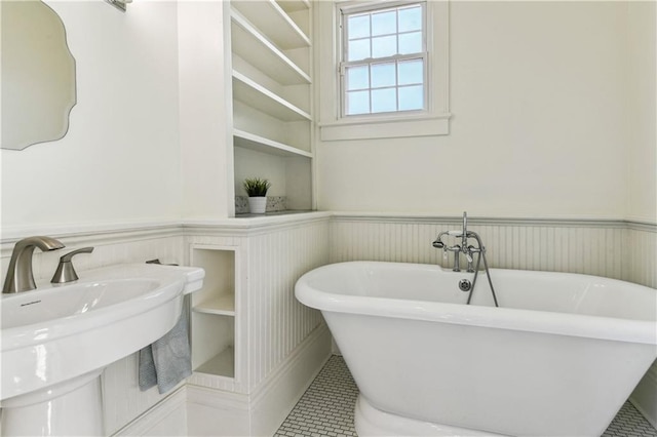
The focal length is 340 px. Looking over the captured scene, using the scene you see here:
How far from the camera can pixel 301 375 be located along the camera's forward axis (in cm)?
192

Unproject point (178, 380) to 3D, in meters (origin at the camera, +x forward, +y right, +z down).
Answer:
(1.36, -0.60, 0.65)

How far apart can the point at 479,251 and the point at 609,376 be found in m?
0.77

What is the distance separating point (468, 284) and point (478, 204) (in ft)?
1.84

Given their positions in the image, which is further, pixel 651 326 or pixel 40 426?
pixel 651 326

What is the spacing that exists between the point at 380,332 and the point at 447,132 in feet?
4.62

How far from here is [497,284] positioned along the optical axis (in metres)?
1.87

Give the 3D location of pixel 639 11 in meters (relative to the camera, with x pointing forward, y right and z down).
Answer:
(1.78, 1.63, -1.09)

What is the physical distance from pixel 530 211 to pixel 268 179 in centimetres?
166

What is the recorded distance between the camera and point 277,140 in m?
2.40

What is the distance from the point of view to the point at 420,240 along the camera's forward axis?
2207 mm

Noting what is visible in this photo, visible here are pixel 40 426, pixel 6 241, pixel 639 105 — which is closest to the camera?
pixel 40 426

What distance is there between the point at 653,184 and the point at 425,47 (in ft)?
4.84

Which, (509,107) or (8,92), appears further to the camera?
(509,107)

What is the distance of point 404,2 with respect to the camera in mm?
2275

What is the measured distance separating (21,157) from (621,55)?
2801 millimetres

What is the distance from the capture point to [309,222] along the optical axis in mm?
2037

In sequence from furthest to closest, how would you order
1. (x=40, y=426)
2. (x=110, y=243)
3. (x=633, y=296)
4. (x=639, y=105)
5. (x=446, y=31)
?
(x=446, y=31), (x=639, y=105), (x=633, y=296), (x=110, y=243), (x=40, y=426)

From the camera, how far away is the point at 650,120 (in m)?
1.68

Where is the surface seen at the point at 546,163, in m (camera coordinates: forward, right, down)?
(2.02, 1.30, -0.33)

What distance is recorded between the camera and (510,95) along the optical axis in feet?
6.77

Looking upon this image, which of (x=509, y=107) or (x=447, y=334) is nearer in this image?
(x=447, y=334)

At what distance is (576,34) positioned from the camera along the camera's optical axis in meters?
1.96
